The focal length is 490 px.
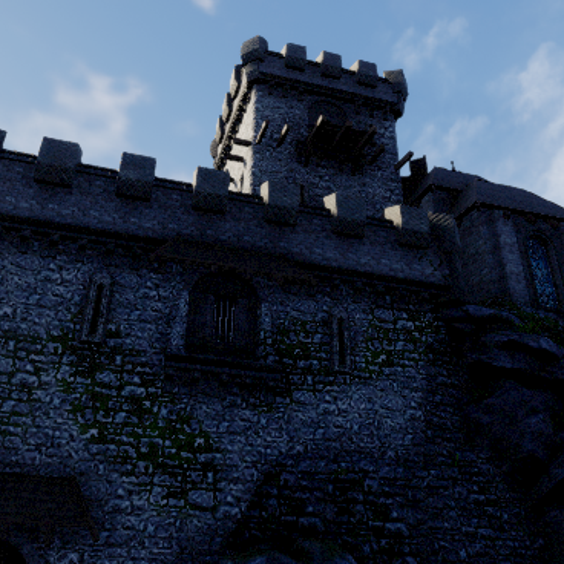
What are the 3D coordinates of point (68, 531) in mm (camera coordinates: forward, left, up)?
(14066, 6388, -7408)

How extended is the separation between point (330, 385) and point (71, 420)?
30.4ft

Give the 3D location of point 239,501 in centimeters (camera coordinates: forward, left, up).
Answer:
(1606, 143, -717)

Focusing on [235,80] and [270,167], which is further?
[235,80]

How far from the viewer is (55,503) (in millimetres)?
13826

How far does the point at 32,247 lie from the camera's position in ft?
55.4

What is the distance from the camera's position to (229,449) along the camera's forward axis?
54.4 ft

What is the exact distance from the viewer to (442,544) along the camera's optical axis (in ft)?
56.3

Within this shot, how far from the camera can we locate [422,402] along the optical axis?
1973 centimetres

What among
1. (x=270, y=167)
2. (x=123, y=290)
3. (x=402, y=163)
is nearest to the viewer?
(x=123, y=290)

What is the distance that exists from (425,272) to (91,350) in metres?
14.0

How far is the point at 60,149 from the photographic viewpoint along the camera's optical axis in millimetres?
17764

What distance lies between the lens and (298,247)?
20.2 m

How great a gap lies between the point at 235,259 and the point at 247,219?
7.46 ft

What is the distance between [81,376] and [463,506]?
45.8ft

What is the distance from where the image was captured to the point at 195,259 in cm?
1755

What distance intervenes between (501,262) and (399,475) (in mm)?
11304

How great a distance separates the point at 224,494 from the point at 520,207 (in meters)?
19.4

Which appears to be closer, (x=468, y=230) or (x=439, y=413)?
(x=439, y=413)

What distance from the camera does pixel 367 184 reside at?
30825 mm

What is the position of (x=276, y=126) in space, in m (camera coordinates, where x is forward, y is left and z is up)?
(30.35, 0.44, 9.65)

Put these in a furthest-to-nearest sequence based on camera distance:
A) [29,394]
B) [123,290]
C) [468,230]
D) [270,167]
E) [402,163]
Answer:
[402,163]
[270,167]
[468,230]
[123,290]
[29,394]

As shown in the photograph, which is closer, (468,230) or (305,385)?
(305,385)
